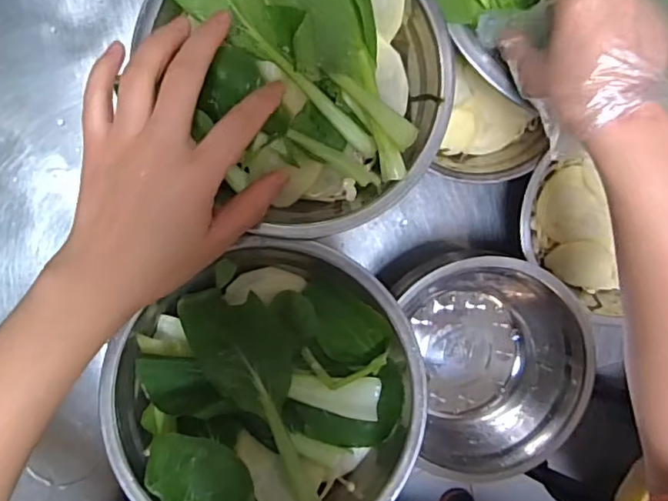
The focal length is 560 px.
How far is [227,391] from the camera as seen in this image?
320 millimetres

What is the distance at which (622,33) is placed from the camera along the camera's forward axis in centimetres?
34.5

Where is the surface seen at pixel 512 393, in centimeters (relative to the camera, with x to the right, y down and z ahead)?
(16.4, 13.3, 53.2)

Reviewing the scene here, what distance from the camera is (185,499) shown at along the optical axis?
31.0 cm

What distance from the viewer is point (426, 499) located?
55.02 inches

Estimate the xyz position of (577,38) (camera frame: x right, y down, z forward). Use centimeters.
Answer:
(14.2, -12.4, 34.9)

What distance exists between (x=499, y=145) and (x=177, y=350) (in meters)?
0.351

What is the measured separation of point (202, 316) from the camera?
0.340 meters

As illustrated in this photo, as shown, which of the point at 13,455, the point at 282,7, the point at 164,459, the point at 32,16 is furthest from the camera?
the point at 32,16

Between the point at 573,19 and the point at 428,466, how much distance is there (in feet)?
1.183

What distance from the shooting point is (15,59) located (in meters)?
0.475

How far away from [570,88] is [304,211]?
177 millimetres

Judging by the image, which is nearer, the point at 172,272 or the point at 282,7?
the point at 172,272

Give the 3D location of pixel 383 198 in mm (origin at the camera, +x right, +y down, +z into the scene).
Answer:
(31, -32, 360)

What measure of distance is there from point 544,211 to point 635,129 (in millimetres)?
203

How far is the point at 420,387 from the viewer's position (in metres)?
0.348

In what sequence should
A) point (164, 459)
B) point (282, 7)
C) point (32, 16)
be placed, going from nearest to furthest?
point (164, 459) < point (282, 7) < point (32, 16)

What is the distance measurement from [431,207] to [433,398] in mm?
184

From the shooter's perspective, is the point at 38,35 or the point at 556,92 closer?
the point at 556,92

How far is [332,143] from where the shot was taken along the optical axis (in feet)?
1.200

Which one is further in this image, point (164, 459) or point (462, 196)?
point (462, 196)

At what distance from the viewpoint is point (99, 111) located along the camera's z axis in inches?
11.39

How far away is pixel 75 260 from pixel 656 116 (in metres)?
0.328
